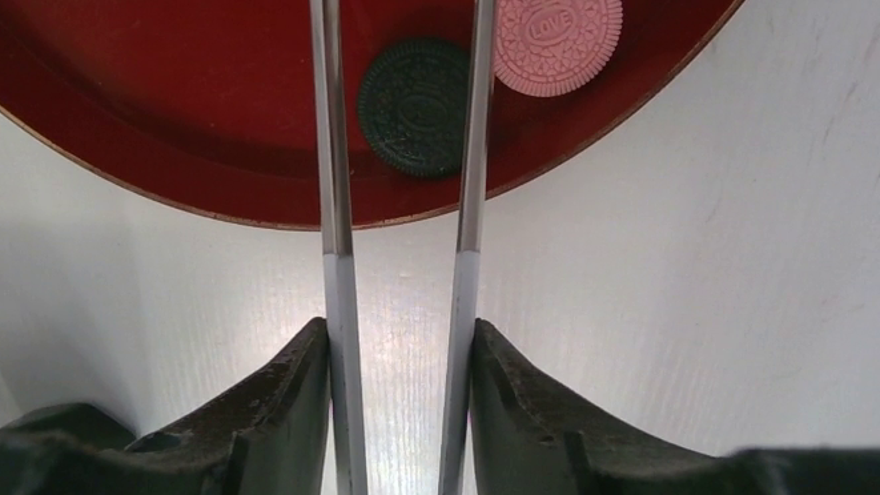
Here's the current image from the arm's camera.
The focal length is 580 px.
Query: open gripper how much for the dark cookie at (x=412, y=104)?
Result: My estimate is 3.7 cm.
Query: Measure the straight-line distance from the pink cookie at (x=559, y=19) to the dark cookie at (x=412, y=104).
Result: approx 5.3 cm
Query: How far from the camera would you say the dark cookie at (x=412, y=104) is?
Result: 19.0 cm or so.
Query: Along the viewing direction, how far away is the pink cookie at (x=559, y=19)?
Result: Close to 17.8 cm.
